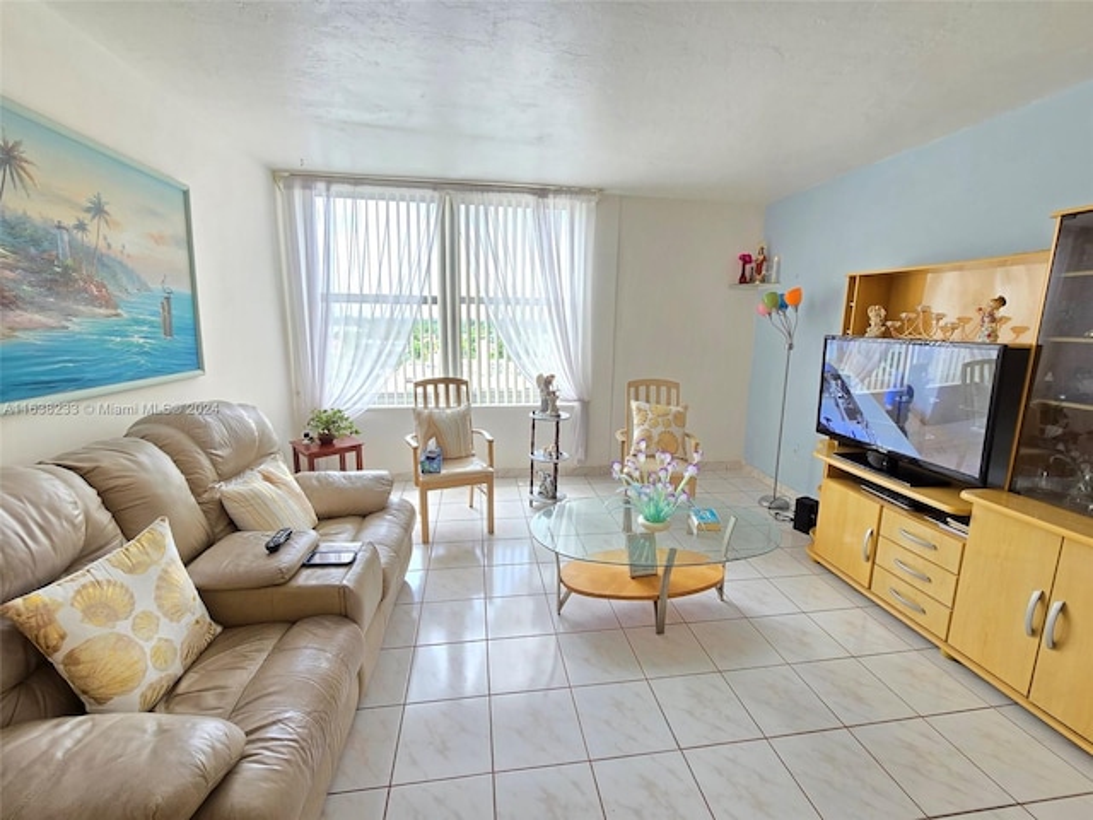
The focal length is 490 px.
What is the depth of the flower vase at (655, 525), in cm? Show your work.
Edge pixels: (637, 520), (669, 525)
Real size ≈ 16.1 cm
Apparent size = √((669 - 637)² + (525 - 520)²) = 32 px
Distance from the camera = focal length × real size / apparent size = 490 × 16.1 / 32 = 246.5 cm
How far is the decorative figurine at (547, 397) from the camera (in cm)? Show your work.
Edge pixels: (546, 374), (549, 416)
Real size ≈ 32.7 cm
Apparent size = √((549 - 546)² + (416 - 374)²) = 42 px
Distance from the camera = focal length × real size / apparent size = 490 × 32.7 / 42 = 381.5 cm
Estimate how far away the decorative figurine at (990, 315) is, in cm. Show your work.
Edge pixels: (996, 295), (984, 342)
Real size ≈ 22.4 cm
Apparent size = √((996 - 984)² + (342 - 295)²) = 49 px
Distance from the camera = focal length × real size / apparent size = 490 × 22.4 / 49 = 224.0 cm
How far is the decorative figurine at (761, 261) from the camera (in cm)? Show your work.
Edge pixels: (762, 244), (759, 283)
Real size ≈ 33.7 cm
Apparent size = √((762 - 759)² + (283 - 244)²) = 39 px
Distance from the camera = focal length × real size / apparent size = 490 × 33.7 / 39 = 423.4 cm
